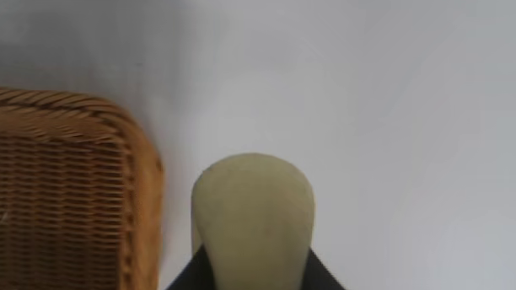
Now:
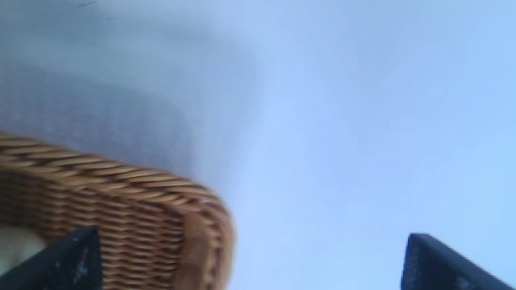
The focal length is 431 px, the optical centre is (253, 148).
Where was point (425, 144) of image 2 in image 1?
[383, 38]
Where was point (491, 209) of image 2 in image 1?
[474, 97]
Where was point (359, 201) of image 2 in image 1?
[319, 111]
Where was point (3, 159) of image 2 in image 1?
out of view
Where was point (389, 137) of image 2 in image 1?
[341, 38]
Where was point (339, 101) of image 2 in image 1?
[281, 10]
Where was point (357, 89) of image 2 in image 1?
out of view
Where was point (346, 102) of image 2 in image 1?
[288, 10]
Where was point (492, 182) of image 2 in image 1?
[470, 66]
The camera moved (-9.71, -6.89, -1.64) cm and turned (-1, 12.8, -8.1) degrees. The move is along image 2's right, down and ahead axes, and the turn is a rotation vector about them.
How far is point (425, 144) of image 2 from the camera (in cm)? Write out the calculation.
Match in image 1: (383, 38)
Lens distortion: small
Without the rotation = (383, 38) rotated by (1, -12.8, 8.1) degrees = (298, 47)
Shift in x = 298 - 425 = -127 px
Pixels from centre = 298 - 253 = 45 px
Depth = (focal length * move right - pixels from centre * move ahead) / shift = (431 * (-9.71) - 45 * (-1.64)) / (-127) = (-4185.01 - (-73.8)) / (-127) = -4111.21 / (-127) = 32.4 cm
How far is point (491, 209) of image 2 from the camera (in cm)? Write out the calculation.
Match in image 1: (474, 97)
Lens distortion: small
Without the rotation = (474, 97) rotated by (1, -12.8, 8.1) degrees = (369, 117)
Shift in x = 369 - 491 = -122 px
Pixels from centre = 369 - 253 = 116 px
Depth = (focal length * move right - pixels from centre * move ahead) / shift = (431 * (-9.71) - 116 * (-1.64)) / (-122) = (-4185.01 - (-190.24)) / (-122) = -3994.77 / (-122) = 32.7 cm
